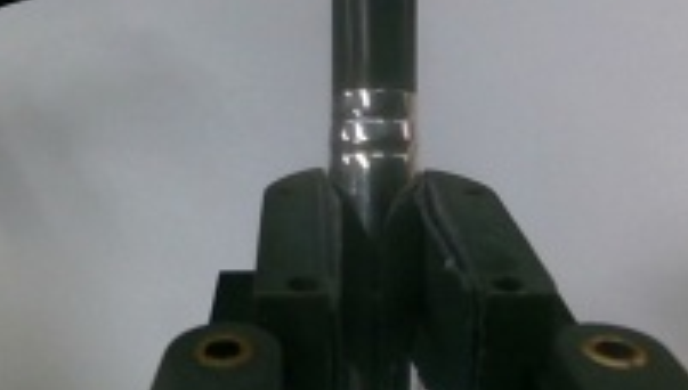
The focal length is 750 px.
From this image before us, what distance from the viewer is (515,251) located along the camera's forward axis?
8.0 cm

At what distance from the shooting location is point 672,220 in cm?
29.6

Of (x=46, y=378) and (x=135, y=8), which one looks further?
(x=135, y=8)

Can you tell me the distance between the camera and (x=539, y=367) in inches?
2.92

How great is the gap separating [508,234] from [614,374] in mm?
21

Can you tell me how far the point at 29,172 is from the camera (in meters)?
0.376

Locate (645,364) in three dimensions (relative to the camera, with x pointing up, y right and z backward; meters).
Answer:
(-0.015, 0.027, -0.068)

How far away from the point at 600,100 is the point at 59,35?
35.0 centimetres

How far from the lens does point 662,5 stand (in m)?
0.422

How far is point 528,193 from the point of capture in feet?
1.045

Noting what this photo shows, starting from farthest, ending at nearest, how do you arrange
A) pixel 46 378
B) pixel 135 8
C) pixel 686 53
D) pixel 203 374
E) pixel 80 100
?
1. pixel 135 8
2. pixel 80 100
3. pixel 686 53
4. pixel 46 378
5. pixel 203 374

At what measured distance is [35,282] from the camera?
313 millimetres

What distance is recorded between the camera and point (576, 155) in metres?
0.333

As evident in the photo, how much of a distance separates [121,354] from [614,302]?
0.181m

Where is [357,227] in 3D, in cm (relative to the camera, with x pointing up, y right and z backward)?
(-0.4, 0.1, -8.7)

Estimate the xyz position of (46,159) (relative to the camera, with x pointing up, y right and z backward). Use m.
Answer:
(0.019, -0.158, -0.385)

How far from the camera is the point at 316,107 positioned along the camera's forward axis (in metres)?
0.387

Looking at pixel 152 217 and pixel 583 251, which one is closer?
pixel 583 251

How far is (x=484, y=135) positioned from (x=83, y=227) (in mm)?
191

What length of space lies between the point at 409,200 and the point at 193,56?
0.383 m

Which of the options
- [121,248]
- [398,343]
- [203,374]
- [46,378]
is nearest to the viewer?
[203,374]

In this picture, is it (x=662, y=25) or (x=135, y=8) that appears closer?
(x=662, y=25)

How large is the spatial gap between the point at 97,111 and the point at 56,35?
0.387ft
